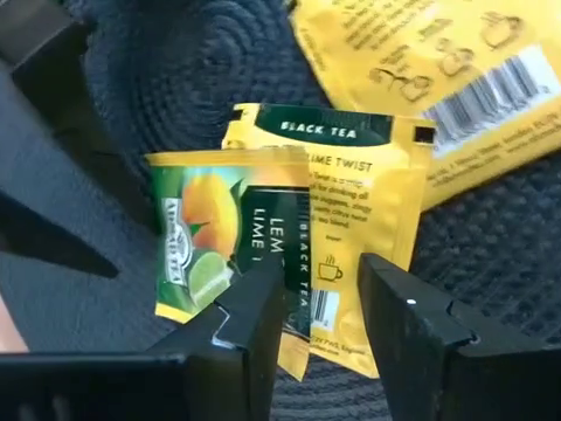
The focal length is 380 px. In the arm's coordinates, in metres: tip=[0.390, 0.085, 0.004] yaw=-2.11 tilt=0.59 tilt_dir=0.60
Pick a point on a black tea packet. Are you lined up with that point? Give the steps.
Black tea packet: at (341, 200)
Where the gripper would land: (333, 272)
Gap right in the image ≈ 0.002 m
Gap up in the image ≈ 0.021 m
Image right, in the arm's axes = (cos(yaw), sin(yaw)) = (cos(-2.11), sin(-2.11)) = (-0.513, -0.858)
Image up, in the arm's axes = (-sin(yaw), cos(yaw)) = (0.858, -0.513)
Move = gap right × image right + gap up × image up = 0.002 × (-0.513, -0.858) + 0.021 × (0.858, -0.513) = (0.017, -0.012) m
Target = tip + move = (0.390, 0.085) + (0.017, -0.012) = (0.407, 0.073) m
Length of the move = √(0.017² + (-0.012)²) = 0.021 m
Lined up (within 0.02 m)? 0.021 ≥ 0.02, so no
